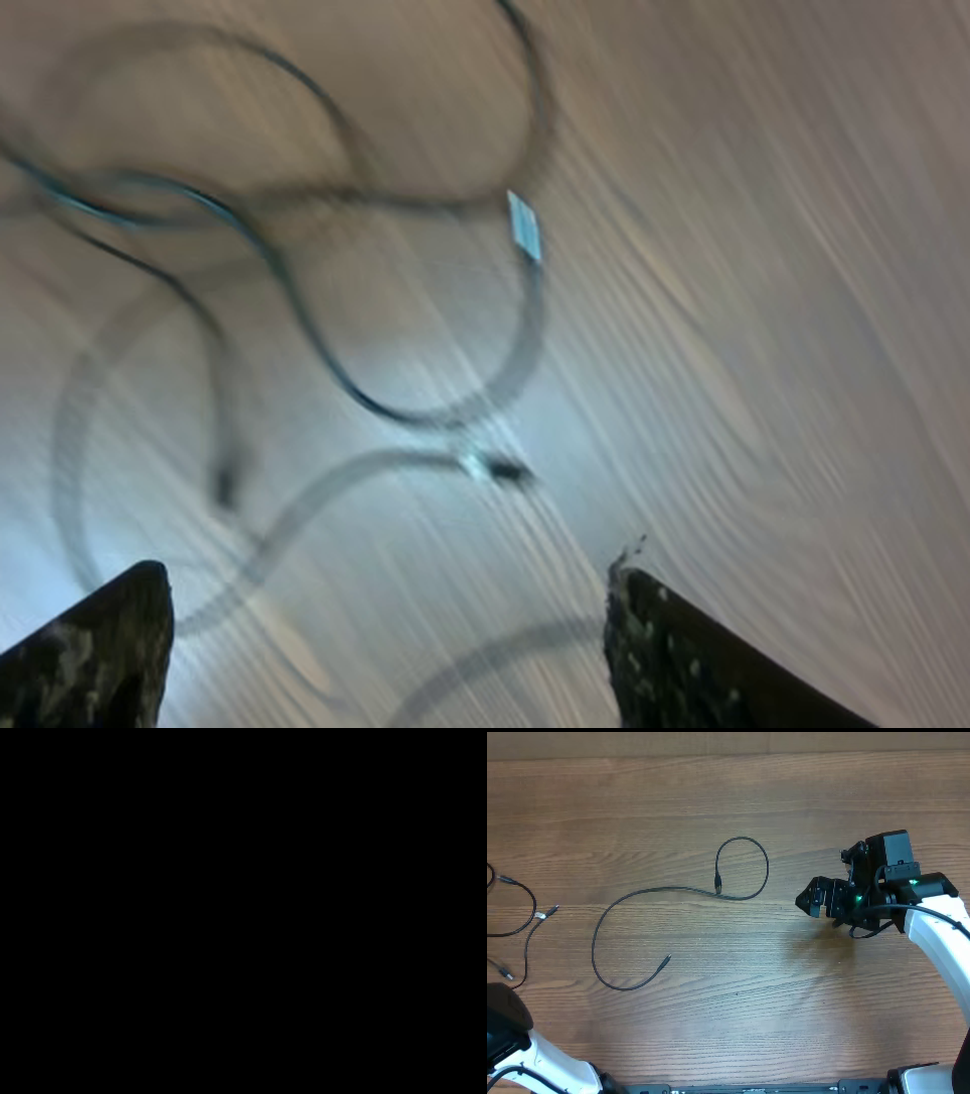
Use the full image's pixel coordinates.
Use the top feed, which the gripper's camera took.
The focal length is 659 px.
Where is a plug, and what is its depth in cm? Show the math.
Position in the image: (503, 469)
Opposite edges: (456, 459), (532, 479)
Apparent size = sqrt((532 - 456)^2 + (479 - 459)^2) = 79 px
True size: about 4.5 cm
Distance from the camera = focal length * true size / apparent size = 659 * 4.5 / 79 = 37.5 cm
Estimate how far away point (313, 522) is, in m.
0.363
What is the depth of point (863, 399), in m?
0.383
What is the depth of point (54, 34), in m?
0.327
